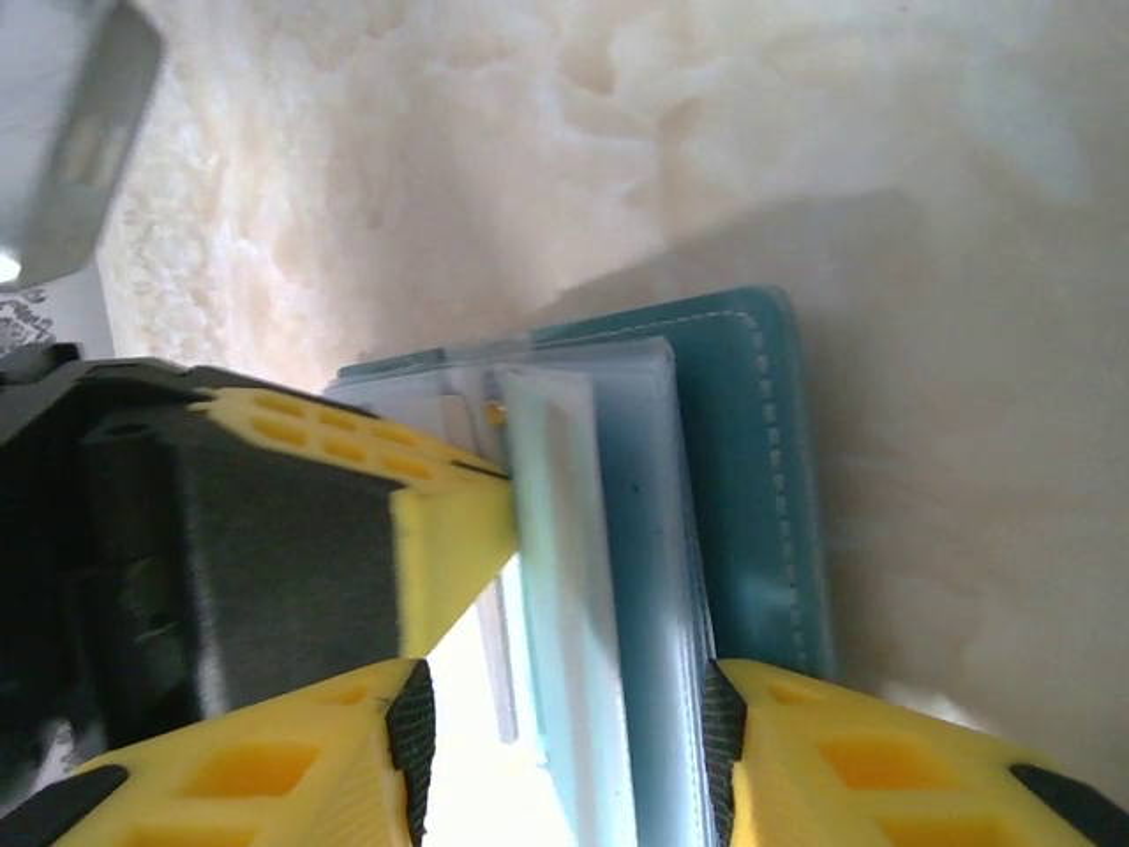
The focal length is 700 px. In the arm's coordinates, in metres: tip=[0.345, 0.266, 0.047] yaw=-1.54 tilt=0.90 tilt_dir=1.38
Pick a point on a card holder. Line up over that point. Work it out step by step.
Card holder: pixel (761, 459)
Going straight down, the gripper lands at: (664, 642)
Error right in the picture ~ 0.010 m
Error up in the picture ~ 0.030 m
Picture right, in the arm's axes = (cos(yaw), sin(yaw)) = (cos(-1.54), sin(-1.54)) = (0.031, -1.000)
Picture up, in the arm's axes = (-sin(yaw), cos(yaw)) = (1.000, 0.031)
Move = error right * picture right + error up * picture up = 0.010 * (0.031, -1.000) + 0.030 * (1.000, 0.031) = (0.030, -0.009) m
Goal = tip + move = (0.345, 0.266) + (0.030, -0.009) = (0.375, 0.257) m
Length of the move = sqrt(0.030**2 + (-0.009)**2) = 0.031 m
Already lined up (within 0.02 m)? 0.031 >= 0.02, so no
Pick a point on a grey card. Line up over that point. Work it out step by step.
Grey card: pixel (551, 530)
Going straight down, the gripper lands at: (664, 642)
Error right in the picture ~ -0.030 m
Error up in the picture ~ 0.008 m
Picture right, in the arm's axes = (cos(yaw), sin(yaw)) = (cos(-1.54), sin(-1.54)) = (0.031, -1.000)
Picture up, in the arm's axes = (-sin(yaw), cos(yaw)) = (1.000, 0.031)
Move = error right * picture right + error up * picture up = -0.030 * (0.031, -1.000) + 0.008 * (1.000, 0.031) = (0.007, 0.030) m
Goal = tip + move = (0.345, 0.266) + (0.007, 0.030) = (0.352, 0.296) m
Length of the move = sqrt(0.007**2 + 0.030**2) = 0.031 m
Already lined up (within 0.02 m)? 0.031 >= 0.02, so no
